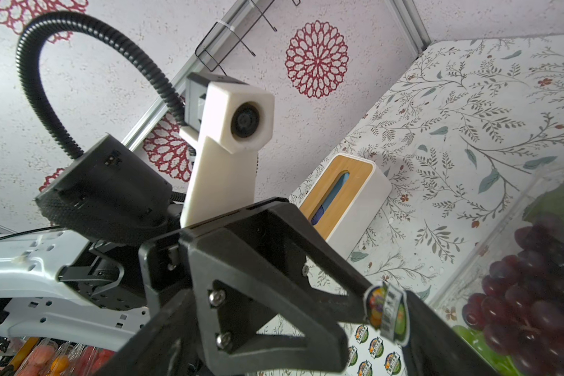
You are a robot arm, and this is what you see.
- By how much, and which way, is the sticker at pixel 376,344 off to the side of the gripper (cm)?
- 10.2 cm to the right
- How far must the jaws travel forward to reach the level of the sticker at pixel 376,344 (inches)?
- About 4.8 in
